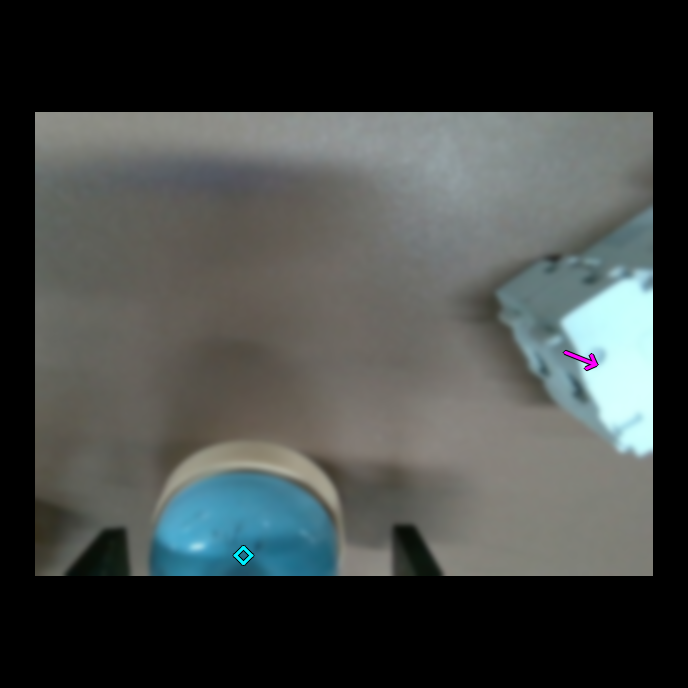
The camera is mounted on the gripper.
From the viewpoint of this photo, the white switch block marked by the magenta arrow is 10.0 centimetres away.
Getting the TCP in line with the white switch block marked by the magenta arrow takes 7.9 centimetres to the right and 6.8 centimetres up.
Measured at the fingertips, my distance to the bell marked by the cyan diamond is 4.5 centimetres.
